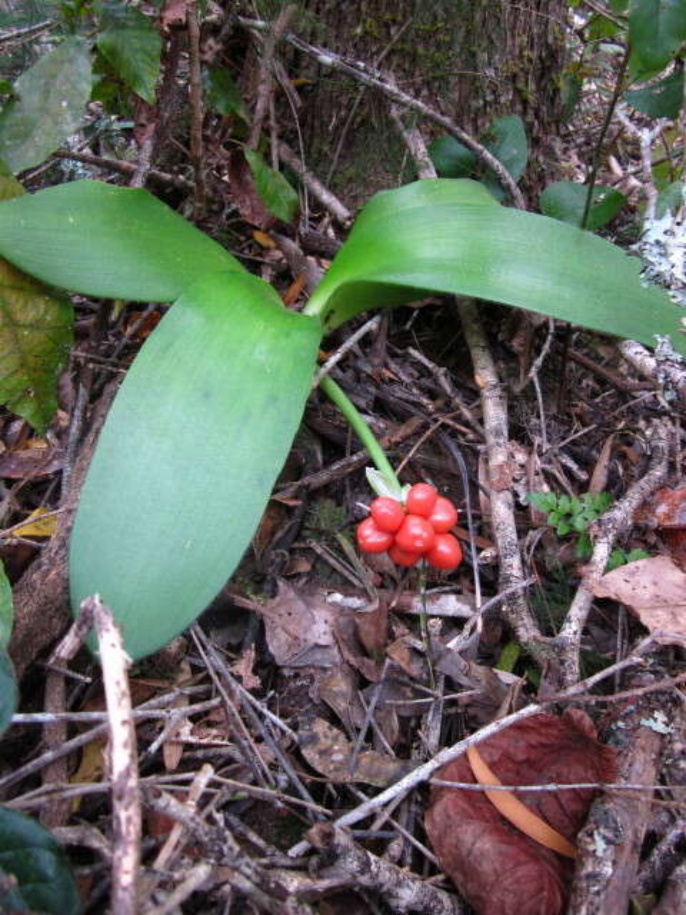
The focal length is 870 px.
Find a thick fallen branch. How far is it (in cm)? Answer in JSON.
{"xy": [620, 812], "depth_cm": 25.1}
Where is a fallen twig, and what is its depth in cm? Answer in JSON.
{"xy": [399, 99], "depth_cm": 37.1}
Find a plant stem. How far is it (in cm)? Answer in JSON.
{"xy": [359, 426], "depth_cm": 31.0}
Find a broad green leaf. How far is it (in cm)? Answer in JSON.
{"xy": [190, 455], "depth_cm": 25.4}
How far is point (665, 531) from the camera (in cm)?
32.4
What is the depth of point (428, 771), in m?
0.263
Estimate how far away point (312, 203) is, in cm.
41.5
